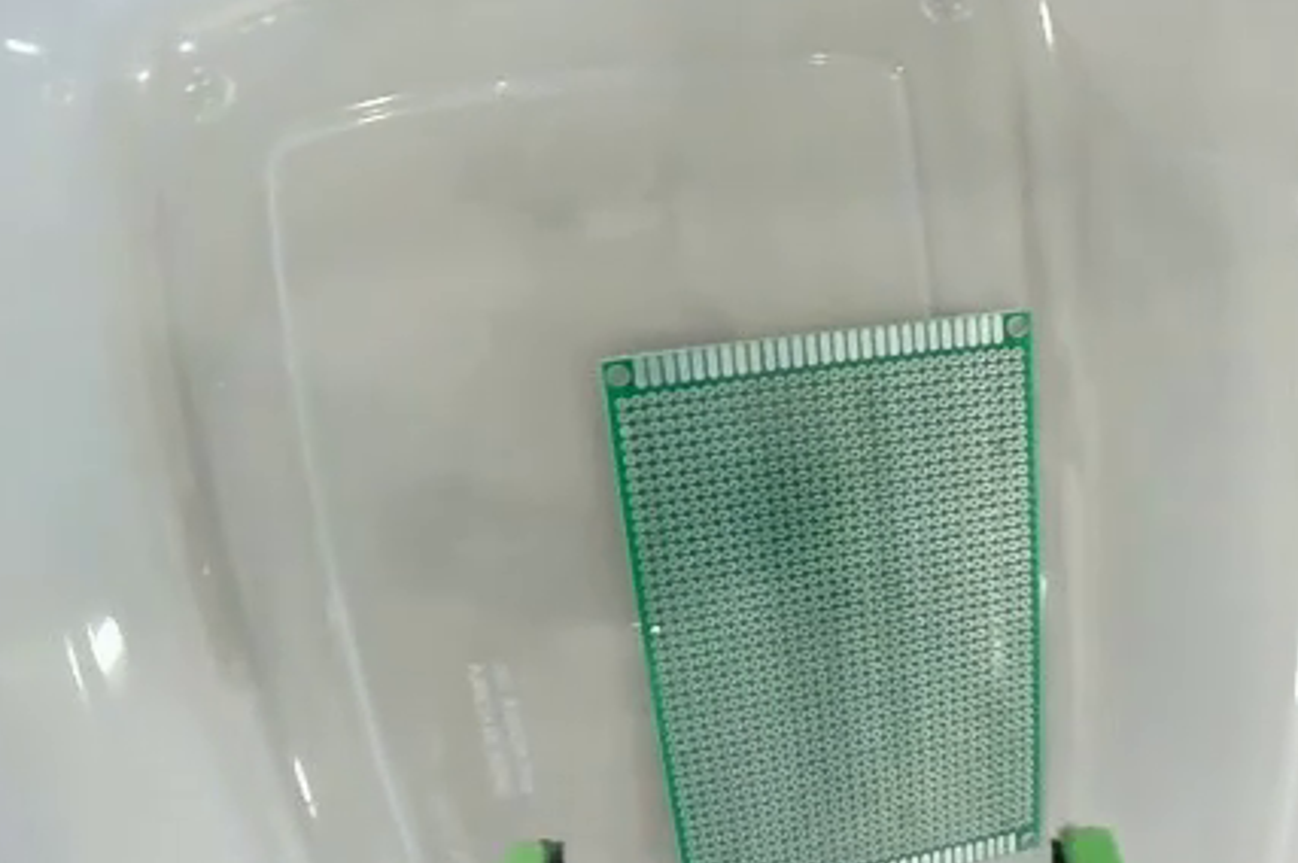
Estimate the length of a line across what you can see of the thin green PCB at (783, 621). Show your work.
True size: about 7.8 cm
Opposite edges: (643, 640), (1038, 587)
Apparent size = sqrt((1038 - 643)^2 + (640 - 587)^2) = 399 px
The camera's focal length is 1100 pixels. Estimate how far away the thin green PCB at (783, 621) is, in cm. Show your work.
Distance from the camera = focal length * true size / apparent size = 1100 * 7.8 / 399 = 21.5 cm
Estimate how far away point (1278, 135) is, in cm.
19.8
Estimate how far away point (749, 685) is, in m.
0.21
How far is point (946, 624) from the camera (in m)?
0.21
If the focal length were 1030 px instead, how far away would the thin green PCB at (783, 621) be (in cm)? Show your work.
Distance from the camera = focal length * true size / apparent size = 1030 * 7.8 / 399 = 20.1 cm
